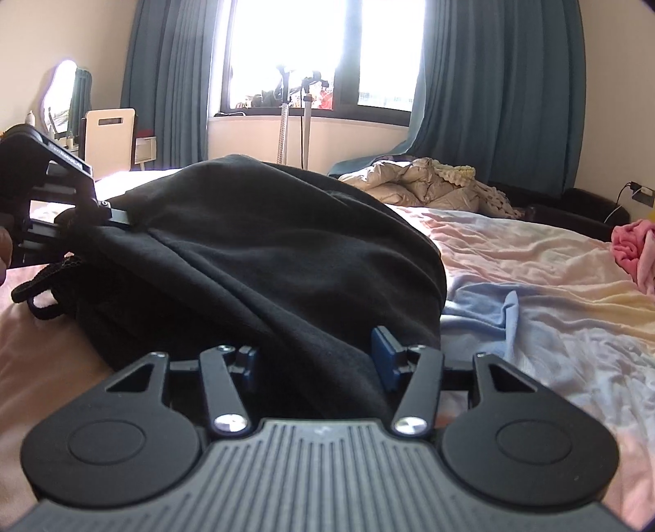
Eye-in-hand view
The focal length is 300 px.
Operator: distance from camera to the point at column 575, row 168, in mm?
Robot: 1394mm.
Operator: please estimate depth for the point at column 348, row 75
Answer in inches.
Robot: 63.8in.
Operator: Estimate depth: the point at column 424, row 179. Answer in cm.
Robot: 120.3cm.
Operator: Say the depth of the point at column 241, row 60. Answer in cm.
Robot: 170.2cm.
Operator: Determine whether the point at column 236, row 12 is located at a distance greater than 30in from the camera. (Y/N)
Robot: Y.
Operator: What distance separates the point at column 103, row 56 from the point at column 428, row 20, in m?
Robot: 2.011m.
